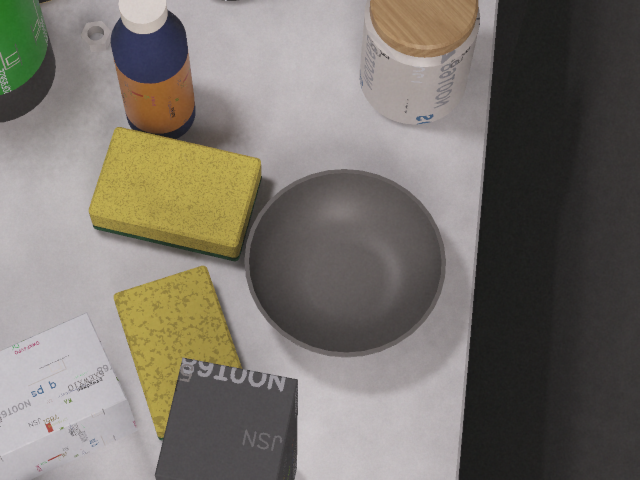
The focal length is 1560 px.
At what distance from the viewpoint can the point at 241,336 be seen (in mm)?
1060

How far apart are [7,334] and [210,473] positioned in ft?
0.947

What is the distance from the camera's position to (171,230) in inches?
41.65

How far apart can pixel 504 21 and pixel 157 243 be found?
1159mm

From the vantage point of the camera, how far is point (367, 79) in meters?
1.098

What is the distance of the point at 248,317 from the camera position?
106.6 cm

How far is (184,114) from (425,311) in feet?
0.729

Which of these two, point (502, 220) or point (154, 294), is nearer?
point (154, 294)

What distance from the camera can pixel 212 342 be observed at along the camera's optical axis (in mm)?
1033

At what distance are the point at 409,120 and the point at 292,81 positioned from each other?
92 millimetres

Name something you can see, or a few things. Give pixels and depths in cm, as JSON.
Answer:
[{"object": "bowl", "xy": [345, 263], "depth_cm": 107.8}, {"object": "bottle", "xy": [153, 68], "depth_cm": 101.5}]

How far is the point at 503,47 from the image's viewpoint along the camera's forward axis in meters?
2.125

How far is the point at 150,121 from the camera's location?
1.083 metres

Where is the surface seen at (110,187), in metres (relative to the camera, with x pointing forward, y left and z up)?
(1.068, 0.144, 0.036)

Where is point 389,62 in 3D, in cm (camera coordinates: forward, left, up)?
(104.6, -4.7, 11.9)

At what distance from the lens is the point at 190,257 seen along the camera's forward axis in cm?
108.2

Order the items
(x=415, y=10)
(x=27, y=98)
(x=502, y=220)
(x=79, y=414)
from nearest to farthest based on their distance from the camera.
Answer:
(x=79, y=414) < (x=415, y=10) < (x=27, y=98) < (x=502, y=220)
